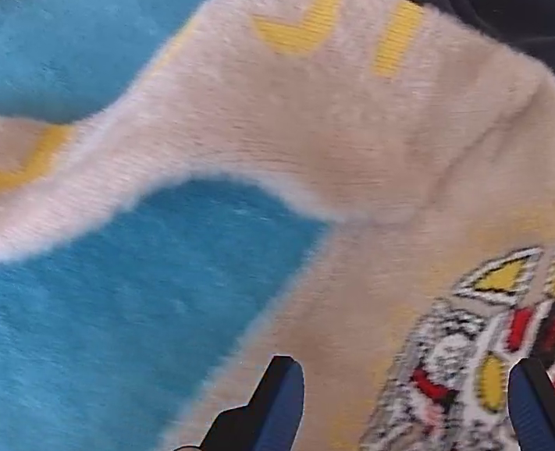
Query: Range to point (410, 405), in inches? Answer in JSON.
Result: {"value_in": 8.4}
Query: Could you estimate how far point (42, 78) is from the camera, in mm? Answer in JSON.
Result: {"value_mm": 242}
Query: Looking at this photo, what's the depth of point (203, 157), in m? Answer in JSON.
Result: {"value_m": 0.184}
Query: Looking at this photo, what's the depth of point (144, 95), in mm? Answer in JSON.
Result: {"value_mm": 181}
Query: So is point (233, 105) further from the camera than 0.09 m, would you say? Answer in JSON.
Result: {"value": true}
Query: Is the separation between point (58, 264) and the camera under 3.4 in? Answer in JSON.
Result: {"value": false}
